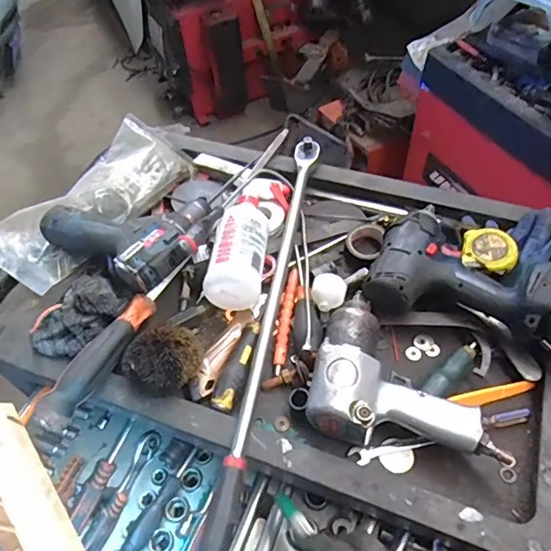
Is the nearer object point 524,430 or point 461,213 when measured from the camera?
point 524,430

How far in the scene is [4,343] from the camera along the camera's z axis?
0.610 meters

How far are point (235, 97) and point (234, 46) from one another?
0.768 feet

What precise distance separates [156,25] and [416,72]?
4.895ft

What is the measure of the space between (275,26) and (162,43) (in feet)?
1.798

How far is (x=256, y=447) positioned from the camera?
522 millimetres

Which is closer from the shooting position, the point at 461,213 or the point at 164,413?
the point at 164,413

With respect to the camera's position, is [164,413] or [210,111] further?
[210,111]

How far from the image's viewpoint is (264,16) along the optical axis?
2187 mm

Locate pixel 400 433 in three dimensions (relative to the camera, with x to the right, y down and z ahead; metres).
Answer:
(0.135, 0.170, 0.526)

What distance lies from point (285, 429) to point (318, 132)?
133.7 cm

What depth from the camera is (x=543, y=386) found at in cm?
54.3

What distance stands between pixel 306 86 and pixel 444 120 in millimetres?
1037

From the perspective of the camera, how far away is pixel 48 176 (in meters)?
2.183

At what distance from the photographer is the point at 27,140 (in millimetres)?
2431

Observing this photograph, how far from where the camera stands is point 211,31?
213.3 centimetres

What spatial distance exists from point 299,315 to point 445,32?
1.009 metres

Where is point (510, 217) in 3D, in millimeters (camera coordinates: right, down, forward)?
(329, -81, 687)

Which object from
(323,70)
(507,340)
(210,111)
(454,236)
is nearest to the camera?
(507,340)

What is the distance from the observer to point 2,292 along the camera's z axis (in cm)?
68.7

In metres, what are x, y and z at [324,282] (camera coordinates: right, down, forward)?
(0.063, 0.009, 0.631)

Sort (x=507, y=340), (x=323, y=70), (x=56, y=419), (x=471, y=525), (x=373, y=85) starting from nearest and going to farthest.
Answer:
(x=471, y=525) < (x=56, y=419) < (x=507, y=340) < (x=373, y=85) < (x=323, y=70)

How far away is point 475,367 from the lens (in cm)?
56.6
